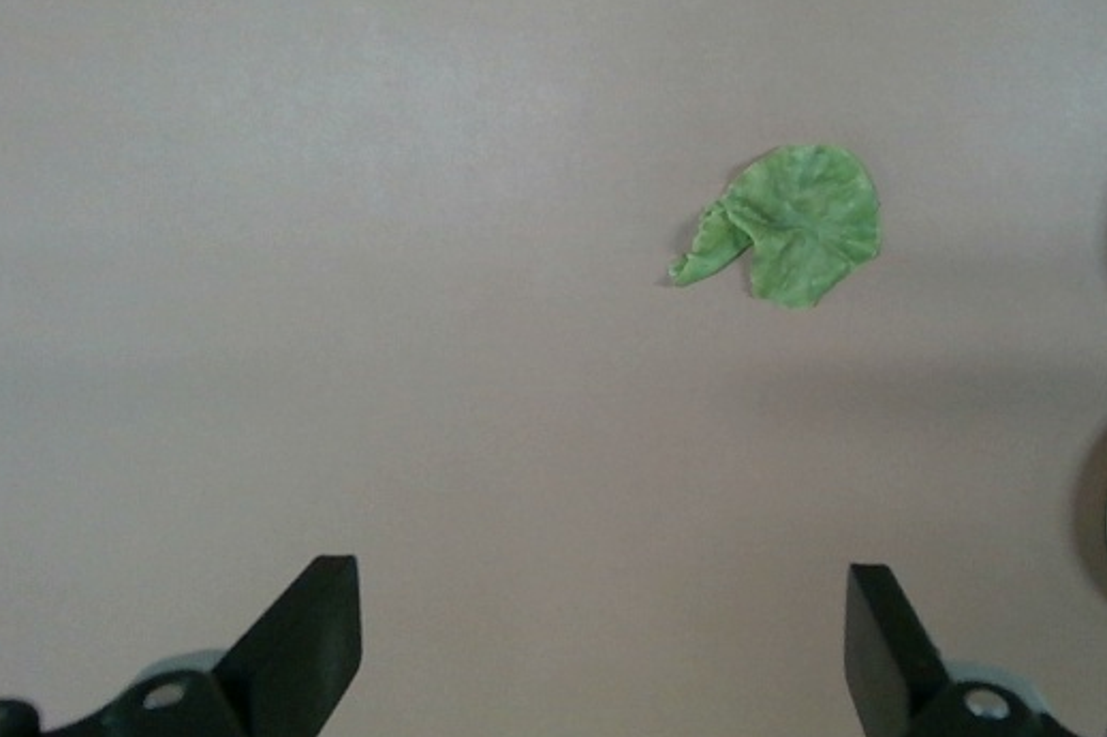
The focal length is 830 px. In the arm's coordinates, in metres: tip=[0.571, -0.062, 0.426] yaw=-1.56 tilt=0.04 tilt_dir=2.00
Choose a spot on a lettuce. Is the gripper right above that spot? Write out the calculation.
Lettuce: pixel (796, 225)
Spot straight below the gripper: (665, 315)
Gap right in the picture ≈ 0.091 m
Gap up in the picture ≈ 0.063 m
Picture right, in the arm's axes = (cos(yaw), sin(yaw)) = (cos(-1.56), sin(-1.56)) = (0.011, -1.000)
Picture up, in the arm's axes = (-sin(yaw), cos(yaw)) = (1.000, 0.011)
Move = gap right * picture right + gap up * picture up = 0.091 * (0.011, -1.000) + 0.063 * (1.000, 0.011) = (0.064, -0.090) m
Goal = tip + move = (0.571, -0.062) + (0.064, -0.090) = (0.635, -0.152) m
Length of the move = sqrt(0.064^2 + (-0.090)^2) = 0.110 m
Lined up (within 0.02 m)? 0.110 >= 0.02, so no
